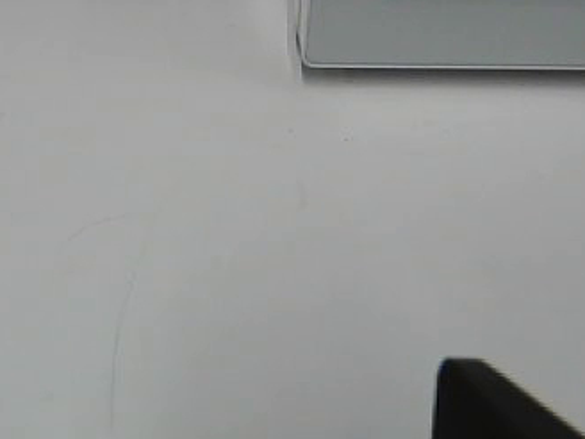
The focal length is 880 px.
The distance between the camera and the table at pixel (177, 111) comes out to 52.2 centimetres.
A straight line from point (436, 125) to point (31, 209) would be 23.7 centimetres long.
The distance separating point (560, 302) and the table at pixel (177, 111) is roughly 23.7 centimetres.
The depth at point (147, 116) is 51.9 centimetres.
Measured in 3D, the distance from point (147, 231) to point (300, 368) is 11.3 centimetres.
